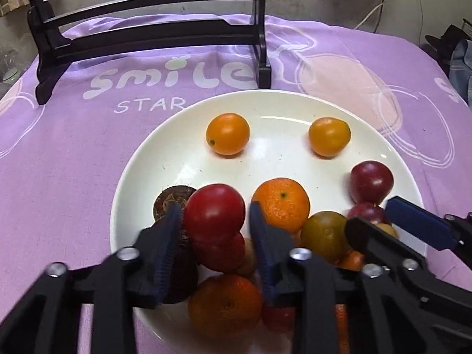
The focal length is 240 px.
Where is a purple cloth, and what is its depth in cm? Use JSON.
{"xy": [27, 201], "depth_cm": 19.7}
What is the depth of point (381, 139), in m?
0.200
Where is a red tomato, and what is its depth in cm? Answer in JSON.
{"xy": [216, 208], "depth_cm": 10.5}
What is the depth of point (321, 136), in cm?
20.6
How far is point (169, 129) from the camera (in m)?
0.220
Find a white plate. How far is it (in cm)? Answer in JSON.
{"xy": [174, 155], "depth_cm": 21.8}
